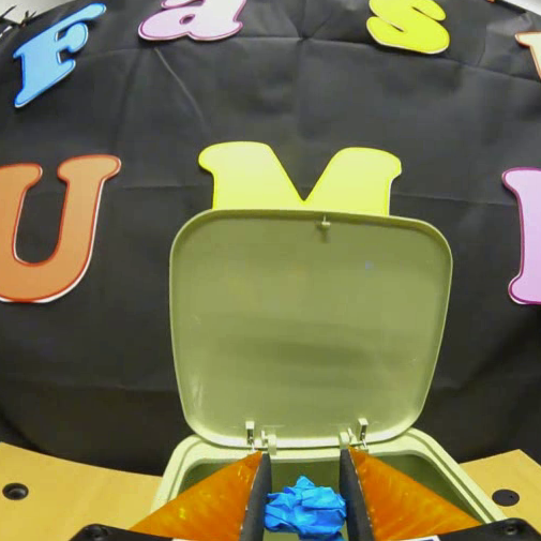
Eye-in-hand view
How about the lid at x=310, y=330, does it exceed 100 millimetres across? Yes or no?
yes
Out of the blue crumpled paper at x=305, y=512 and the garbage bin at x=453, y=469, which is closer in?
blue crumpled paper
